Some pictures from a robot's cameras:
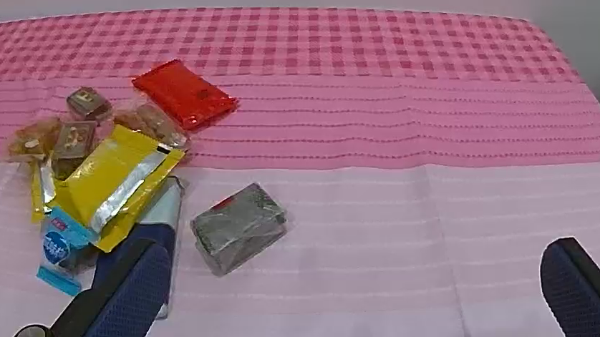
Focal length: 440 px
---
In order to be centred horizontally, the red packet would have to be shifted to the right.
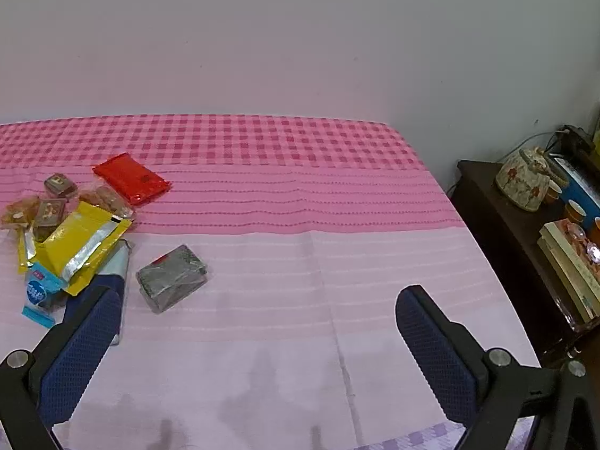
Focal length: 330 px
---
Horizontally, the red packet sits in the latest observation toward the left.
